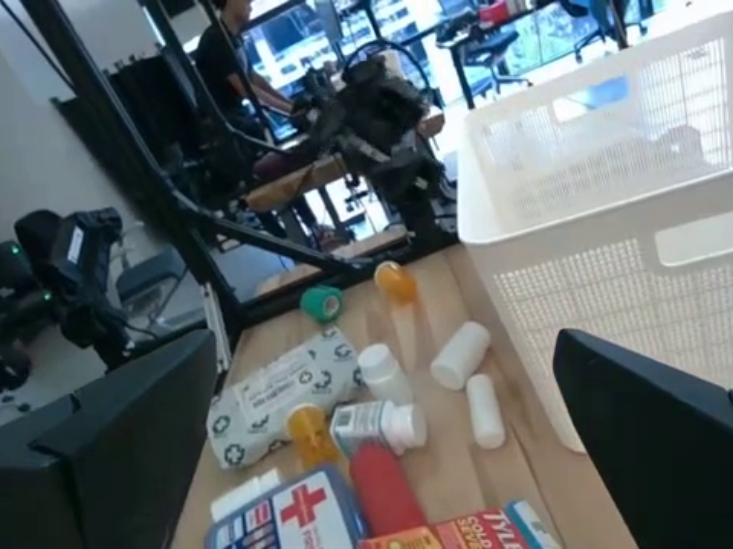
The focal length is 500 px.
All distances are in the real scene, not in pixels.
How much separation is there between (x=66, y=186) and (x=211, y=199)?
2119 millimetres

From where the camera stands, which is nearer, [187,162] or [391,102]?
[391,102]

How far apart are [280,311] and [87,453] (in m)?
0.810

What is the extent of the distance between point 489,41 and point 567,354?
3.641 metres

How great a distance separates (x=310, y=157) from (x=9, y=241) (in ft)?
4.261

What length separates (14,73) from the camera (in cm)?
321.0

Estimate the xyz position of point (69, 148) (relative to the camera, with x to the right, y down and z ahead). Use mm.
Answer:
(-2092, -886, 3422)

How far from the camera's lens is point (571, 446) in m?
0.398

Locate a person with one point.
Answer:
(232, 61)

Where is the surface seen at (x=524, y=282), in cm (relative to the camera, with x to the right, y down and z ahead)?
(9.8, 0.5, 31.2)

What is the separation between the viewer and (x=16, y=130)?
130.98 inches

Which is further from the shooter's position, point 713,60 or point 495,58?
point 495,58

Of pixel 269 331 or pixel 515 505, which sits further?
pixel 269 331

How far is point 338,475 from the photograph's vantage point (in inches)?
16.47

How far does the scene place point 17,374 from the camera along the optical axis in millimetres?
738

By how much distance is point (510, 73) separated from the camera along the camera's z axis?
3385 millimetres

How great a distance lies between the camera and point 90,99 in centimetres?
72.8

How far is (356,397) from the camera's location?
0.563 meters
